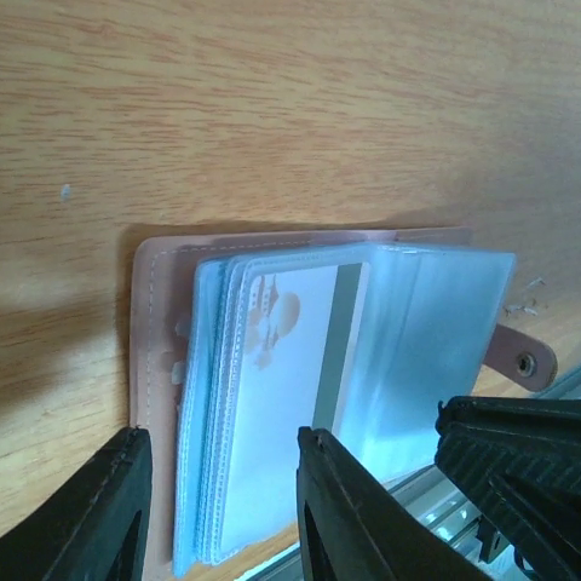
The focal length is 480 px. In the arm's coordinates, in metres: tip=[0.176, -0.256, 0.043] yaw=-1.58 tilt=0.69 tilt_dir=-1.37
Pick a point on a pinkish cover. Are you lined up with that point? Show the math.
Pinkish cover: pixel (154, 363)
Where the gripper would land if lowered vertically: (136, 381)
Gap right in the image ≈ 0.006 m
Gap up in the image ≈ 0.003 m
Image right, in the arm's axes = (cos(yaw), sin(yaw)) = (cos(-1.58), sin(-1.58)) = (-0.009, -1.000)
Image up, in the arm's axes = (-sin(yaw), cos(yaw)) = (1.000, -0.009)
Move = gap right × image right + gap up × image up = 0.006 × (-0.009, -1.000) + 0.003 × (1.000, -0.009) = (0.003, -0.006) m
Target = tip + move = (0.176, -0.256) + (0.003, -0.006) = (0.179, -0.262) m
Length of the move = √(0.003² + (-0.006)²) = 0.007 m
Lined up (within 0.02 m)? 0.007 < 0.02, so yes
